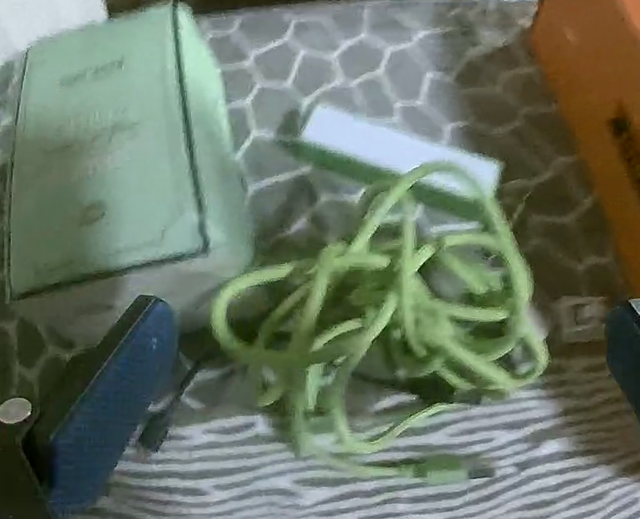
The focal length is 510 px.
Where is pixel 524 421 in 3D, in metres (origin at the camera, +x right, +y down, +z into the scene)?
(0.087, 0.075, 0.209)

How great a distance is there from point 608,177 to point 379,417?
16.2 cm

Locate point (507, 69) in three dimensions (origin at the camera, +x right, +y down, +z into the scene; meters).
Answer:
(0.111, -0.112, 0.277)

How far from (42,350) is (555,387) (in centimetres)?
24.0

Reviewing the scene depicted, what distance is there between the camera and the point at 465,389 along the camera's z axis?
214 mm

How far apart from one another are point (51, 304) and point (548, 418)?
20.5 cm

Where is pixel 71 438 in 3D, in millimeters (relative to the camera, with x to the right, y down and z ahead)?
(-41, 31, 74)

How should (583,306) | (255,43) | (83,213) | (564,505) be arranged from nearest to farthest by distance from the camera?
(83,213) → (564,505) → (583,306) → (255,43)

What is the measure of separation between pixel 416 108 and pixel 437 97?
0.049ft

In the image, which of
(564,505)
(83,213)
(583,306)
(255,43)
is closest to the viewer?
(83,213)

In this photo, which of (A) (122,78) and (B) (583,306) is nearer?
(A) (122,78)

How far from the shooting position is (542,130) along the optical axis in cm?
26.2

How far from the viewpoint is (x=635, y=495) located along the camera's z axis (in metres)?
0.190

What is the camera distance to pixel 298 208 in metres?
0.249

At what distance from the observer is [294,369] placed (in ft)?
0.584

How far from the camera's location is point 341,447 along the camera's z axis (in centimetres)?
20.9

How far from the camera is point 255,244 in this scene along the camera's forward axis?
24.3cm

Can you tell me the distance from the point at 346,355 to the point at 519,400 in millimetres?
88

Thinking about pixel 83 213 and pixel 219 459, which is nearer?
pixel 83 213

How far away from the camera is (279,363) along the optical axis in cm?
17.6

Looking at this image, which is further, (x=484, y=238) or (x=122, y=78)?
(x=484, y=238)

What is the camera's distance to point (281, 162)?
0.258 meters

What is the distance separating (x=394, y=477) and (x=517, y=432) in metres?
0.057
